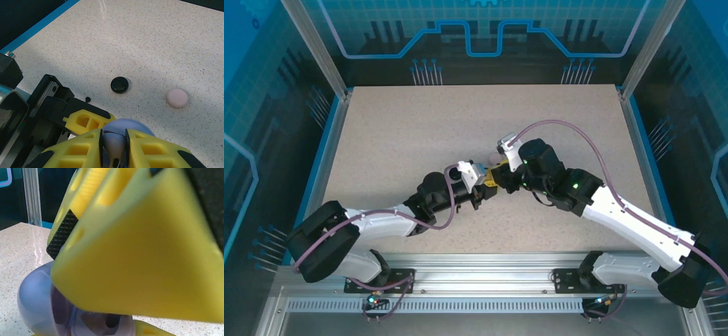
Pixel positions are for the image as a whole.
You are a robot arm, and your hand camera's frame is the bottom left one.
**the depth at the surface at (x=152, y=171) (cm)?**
about 3.1 cm

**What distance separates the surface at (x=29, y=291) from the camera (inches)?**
about 2.3 in

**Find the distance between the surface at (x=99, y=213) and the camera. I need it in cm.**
about 4.2 cm

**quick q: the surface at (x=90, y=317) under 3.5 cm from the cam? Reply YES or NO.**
NO

